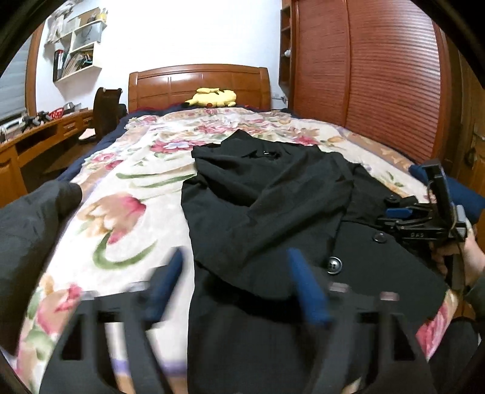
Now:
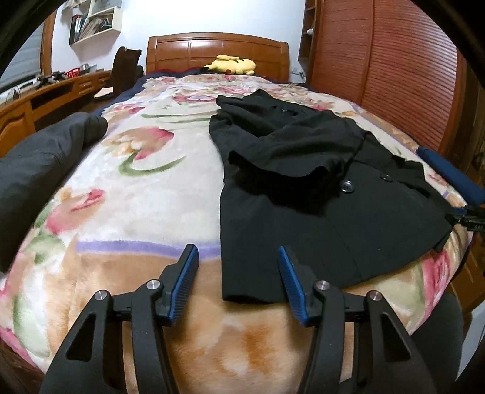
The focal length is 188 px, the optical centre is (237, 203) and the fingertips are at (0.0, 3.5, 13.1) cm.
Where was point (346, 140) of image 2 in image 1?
[333, 199]
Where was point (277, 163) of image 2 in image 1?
[251, 268]
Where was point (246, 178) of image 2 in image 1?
[216, 281]
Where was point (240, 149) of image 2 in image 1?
[206, 259]
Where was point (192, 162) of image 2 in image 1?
[163, 251]
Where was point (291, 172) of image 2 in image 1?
[266, 289]
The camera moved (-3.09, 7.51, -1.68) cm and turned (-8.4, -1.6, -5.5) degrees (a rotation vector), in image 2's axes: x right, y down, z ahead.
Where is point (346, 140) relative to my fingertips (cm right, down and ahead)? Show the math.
Same point in image 1: (333, 199)
Lens distortion: too large to triangulate
Estimated depth ≈ 25.8 cm
Right of the camera ≈ 17.8 cm
Down from the camera ≈ -10.4 cm
Offset = (right, down, depth) - fingertips = (17.8, -10.4, 25.8) - (0.0, 3.5, 13.1) = (17.8, -13.9, 12.7) cm
Between the fingers? no
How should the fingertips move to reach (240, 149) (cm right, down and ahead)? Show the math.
Same point in image 1: (206, 259)
Lens distortion: small
With the camera's turn undone = (206, 259) rotated by (8.4, 1.6, 5.5) degrees = (208, 227)
Disparity in y = 227 - 149 = 78 px
Pixels from centre = 227 - 203 = 24 px
Depth = (focal length × move down - pixels from centre × move ahead) / disparity = (188 × 7.51 - 24 × (-1.68)) / 78 = (1411.88 - (-40.32)) / 78 = 1452.2 / 78 = 18.6 cm
Right of the camera ≈ 0.3 cm
Down from the camera ≈ -5.5 cm
Offset = (right, down, depth) - fingertips = (0.3, -5.5, 18.6) - (0.0, 3.5, 13.1) = (0.3, -9.0, 5.5) cm
Between the fingers? no
